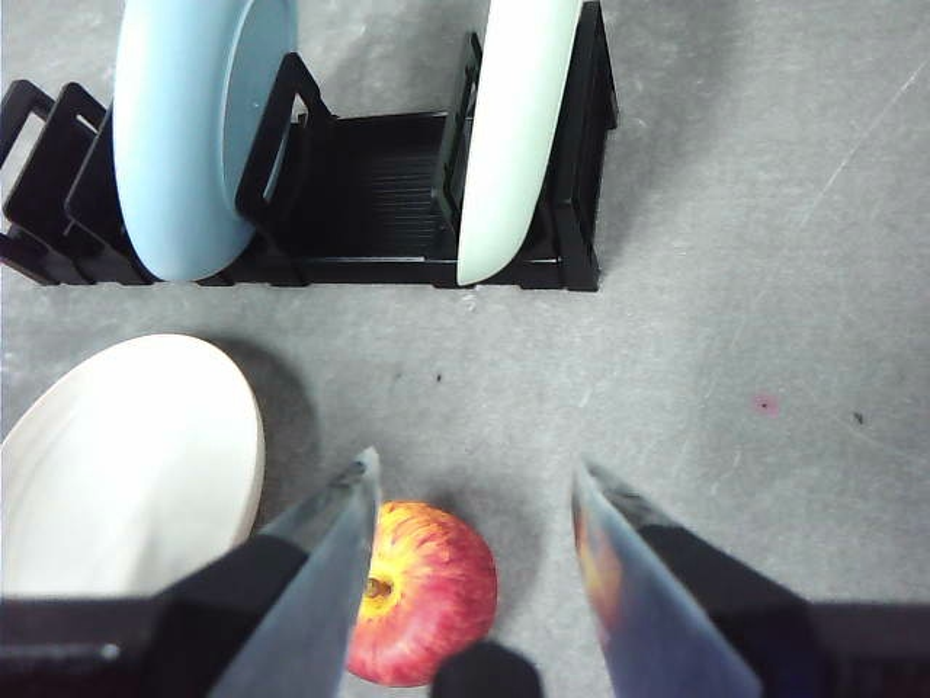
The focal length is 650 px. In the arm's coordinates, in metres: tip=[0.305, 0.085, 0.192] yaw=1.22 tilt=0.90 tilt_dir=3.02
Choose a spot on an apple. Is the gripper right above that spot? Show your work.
Apple: at (430, 591)
Going straight down, the gripper lands at: (584, 599)
Offset right in the picture ≈ -0.050 m
Offset up in the picture ≈ -0.004 m
Picture right, in the arm's axes = (cos(yaw), sin(yaw)) = (cos(1.22), sin(1.22)) = (0.344, 0.939)
Picture up, in the arm's axes = (-sin(yaw), cos(yaw)) = (-0.939, 0.344)
Move = offset right × picture right + offset up × picture up = -0.050 × (0.344, 0.939) + (-0.004) × (-0.939, 0.344) = (-0.013, -0.048) m
Goal = tip + move = (0.305, 0.085) + (-0.013, -0.048) = (0.292, 0.037) m
Distance to move = √((-0.013)² + (-0.048)²) = 0.050 m
Lined up (within 0.02 m)? 0.050 ≥ 0.02, so no
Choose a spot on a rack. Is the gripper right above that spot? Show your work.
Rack: at (371, 188)
Going straight down, the gripper lands at: (584, 599)
Offset right in the picture ≈ -0.114 m
Offset up in the picture ≈ 0.244 m
Picture right, in the arm's axes = (cos(yaw), sin(yaw)) = (cos(1.22), sin(1.22)) = (0.344, 0.939)
Picture up, in the arm's axes = (-sin(yaw), cos(yaw)) = (-0.939, 0.344)
Move = offset right × picture right + offset up × picture up = -0.114 × (0.344, 0.939) + 0.244 × (-0.939, 0.344) = (-0.268, -0.023) m
Goal = tip + move = (0.305, 0.085) + (-0.268, -0.023) = (0.037, 0.062) m
Distance to move = √((-0.268)² + (-0.023)²) = 0.269 m
Lined up (within 0.02 m)? 0.269 ≥ 0.02, so no
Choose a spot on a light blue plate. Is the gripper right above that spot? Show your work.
Light blue plate: at (195, 131)
Going straight down, the gripper lands at: (584, 599)
Offset right in the picture ≈ -0.132 m
Offset up in the picture ≈ 0.169 m
Picture right, in the arm's axes = (cos(yaw), sin(yaw)) = (cos(1.22), sin(1.22)) = (0.344, 0.939)
Picture up, in the arm's axes = (-sin(yaw), cos(yaw)) = (-0.939, 0.344)
Move = offset right × picture right + offset up × picture up = -0.132 × (0.344, 0.939) + 0.169 × (-0.939, 0.344) = (-0.204, -0.066) m
Goal = tip + move = (0.305, 0.085) + (-0.204, -0.066) = (0.101, 0.019) m
Distance to move = √((-0.204)² + (-0.066)²) = 0.214 m
Lined up (within 0.02 m)? 0.214 ≥ 0.02, so no
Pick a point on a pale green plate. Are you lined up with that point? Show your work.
Pale green plate: at (516, 131)
Going straight down, the gripper lands at: (584, 599)
Offset right in the picture ≈ 0.005 m (as if seen from straight overhead; perspective puts the point's pixel left of the landing spot)
Offset up in the picture ≈ 0.125 m
Picture right, in the arm's axes = (cos(yaw), sin(yaw)) = (cos(1.22), sin(1.22)) = (0.344, 0.939)
Picture up, in the arm's axes = (-sin(yaw), cos(yaw)) = (-0.939, 0.344)
Move = offset right × picture right + offset up × picture up = 0.005 × (0.344, 0.939) + 0.125 × (-0.939, 0.344) = (-0.116, 0.048) m
Goal = tip + move = (0.305, 0.085) + (-0.116, 0.048) = (0.189, 0.133) m
Distance to move = √((-0.116)² + 0.048²) = 0.126 m
Lined up (within 0.02 m)? 0.126 ≥ 0.02, so no
